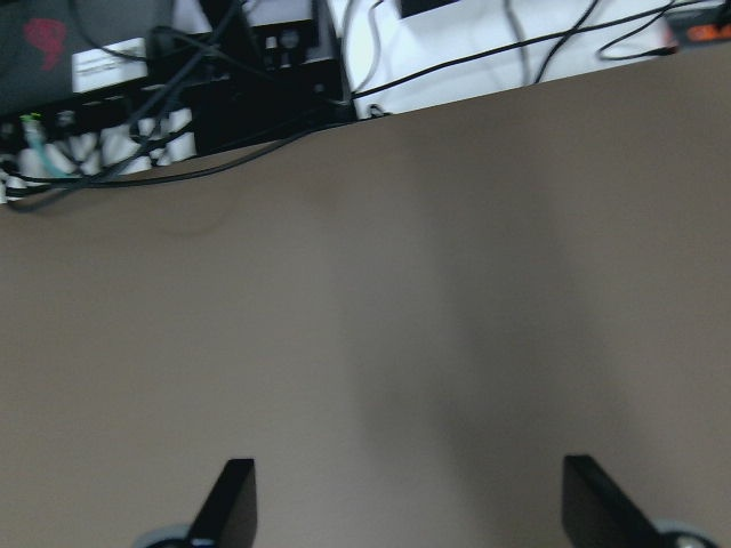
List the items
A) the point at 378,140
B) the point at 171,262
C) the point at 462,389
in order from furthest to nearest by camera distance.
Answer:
the point at 378,140
the point at 171,262
the point at 462,389

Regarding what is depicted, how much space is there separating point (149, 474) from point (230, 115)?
325 mm

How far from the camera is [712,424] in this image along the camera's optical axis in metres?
0.37

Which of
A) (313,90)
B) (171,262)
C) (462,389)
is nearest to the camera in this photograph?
(462,389)

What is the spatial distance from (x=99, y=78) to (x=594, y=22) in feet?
1.71

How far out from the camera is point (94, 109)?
51.0 centimetres

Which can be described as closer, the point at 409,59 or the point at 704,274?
the point at 704,274

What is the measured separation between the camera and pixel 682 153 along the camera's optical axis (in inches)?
18.88

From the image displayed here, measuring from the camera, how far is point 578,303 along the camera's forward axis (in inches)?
16.29

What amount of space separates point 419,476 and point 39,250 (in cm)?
32.8

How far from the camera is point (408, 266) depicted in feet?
1.36

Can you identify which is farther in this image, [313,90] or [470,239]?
[313,90]

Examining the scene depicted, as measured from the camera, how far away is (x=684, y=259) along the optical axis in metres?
0.43

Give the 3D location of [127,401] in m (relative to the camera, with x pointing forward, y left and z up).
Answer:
(0.357, 0.160, -0.084)

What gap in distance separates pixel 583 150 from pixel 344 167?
214 mm

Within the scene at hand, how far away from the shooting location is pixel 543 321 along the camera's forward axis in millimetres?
409

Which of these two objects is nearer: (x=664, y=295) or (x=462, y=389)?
(x=462, y=389)

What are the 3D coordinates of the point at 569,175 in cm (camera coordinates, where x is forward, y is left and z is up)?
(46.1, -17.6, 8.8)

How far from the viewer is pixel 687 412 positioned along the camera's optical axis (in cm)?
37.5

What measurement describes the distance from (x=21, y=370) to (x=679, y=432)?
45.5cm

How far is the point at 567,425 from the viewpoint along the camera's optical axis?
371mm

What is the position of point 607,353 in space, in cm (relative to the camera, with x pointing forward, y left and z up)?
(39.6, -18.0, -5.7)

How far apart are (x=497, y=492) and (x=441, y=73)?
0.41 m
